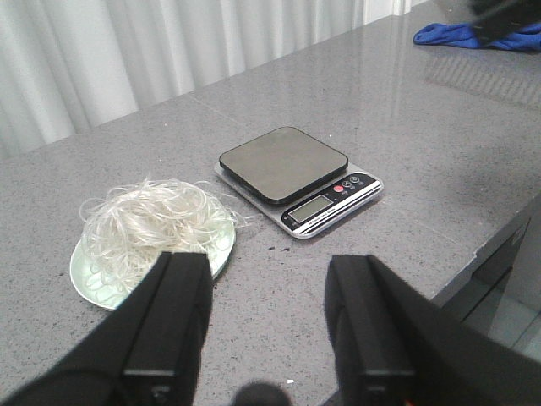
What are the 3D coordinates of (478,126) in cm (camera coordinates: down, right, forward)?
(-9.0, 32.3, 65.2)

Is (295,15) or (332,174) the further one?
(295,15)

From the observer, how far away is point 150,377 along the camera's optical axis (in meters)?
0.074

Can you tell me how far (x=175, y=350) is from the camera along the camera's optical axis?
0.079 m

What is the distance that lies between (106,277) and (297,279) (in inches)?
7.88

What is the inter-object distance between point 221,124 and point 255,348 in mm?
449

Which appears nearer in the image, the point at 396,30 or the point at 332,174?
the point at 332,174

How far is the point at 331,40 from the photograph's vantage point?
1051mm

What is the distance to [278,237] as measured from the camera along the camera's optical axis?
1.608 ft

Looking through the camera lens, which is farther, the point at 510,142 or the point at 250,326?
the point at 510,142

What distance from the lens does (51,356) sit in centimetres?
39.1

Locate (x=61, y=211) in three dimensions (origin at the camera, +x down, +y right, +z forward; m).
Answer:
(0.038, -0.287, 0.571)

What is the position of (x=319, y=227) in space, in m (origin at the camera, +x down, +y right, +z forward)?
(0.049, 0.055, 0.471)

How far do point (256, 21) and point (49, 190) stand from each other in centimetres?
56.2

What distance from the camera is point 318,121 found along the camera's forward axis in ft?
2.345

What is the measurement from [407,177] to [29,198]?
53.7 centimetres

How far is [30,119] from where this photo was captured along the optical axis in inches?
28.23

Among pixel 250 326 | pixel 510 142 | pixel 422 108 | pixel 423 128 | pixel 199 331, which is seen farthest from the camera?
pixel 422 108

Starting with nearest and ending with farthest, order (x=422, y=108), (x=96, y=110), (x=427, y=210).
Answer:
(x=427, y=210) < (x=422, y=108) < (x=96, y=110)

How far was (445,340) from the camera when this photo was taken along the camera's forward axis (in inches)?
2.93

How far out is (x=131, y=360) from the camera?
76mm

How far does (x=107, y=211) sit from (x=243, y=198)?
18.3 cm

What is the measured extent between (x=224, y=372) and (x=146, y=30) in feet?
2.128
